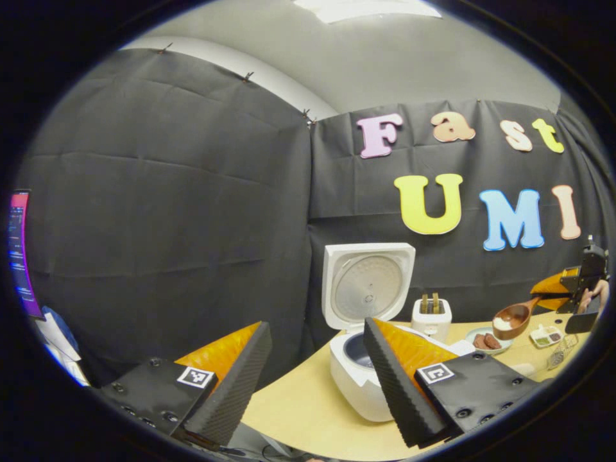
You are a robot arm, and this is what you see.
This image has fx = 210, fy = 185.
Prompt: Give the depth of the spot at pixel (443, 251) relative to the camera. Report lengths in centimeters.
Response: 81 centimeters

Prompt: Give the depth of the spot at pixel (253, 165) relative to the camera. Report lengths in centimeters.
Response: 95 centimeters

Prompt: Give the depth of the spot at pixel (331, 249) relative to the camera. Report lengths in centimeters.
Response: 47 centimeters

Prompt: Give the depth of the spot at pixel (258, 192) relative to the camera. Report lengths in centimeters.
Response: 98 centimeters

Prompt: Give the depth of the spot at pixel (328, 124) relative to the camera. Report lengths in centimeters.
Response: 136 centimeters

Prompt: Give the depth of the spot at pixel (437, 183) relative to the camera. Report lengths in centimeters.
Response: 85 centimeters

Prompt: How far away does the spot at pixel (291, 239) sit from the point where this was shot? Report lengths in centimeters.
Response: 114 centimeters

